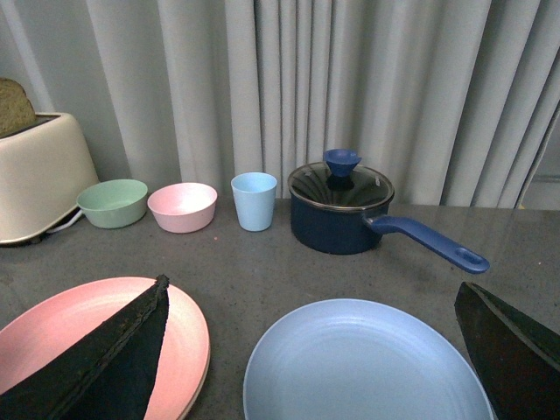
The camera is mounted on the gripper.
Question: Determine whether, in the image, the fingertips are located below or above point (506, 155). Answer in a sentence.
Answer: The fingertips appear below point (506, 155) in the image.

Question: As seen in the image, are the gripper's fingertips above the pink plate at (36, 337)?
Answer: Yes.

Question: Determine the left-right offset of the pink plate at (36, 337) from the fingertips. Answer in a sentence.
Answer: The arm's lateral step to align the jaws with the pink plate at (36, 337) is 11.0 in left.

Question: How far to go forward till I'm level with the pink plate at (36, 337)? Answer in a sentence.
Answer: In the pointing direction, the distance still to close between the jaws and the pink plate at (36, 337) is 7.3 in.

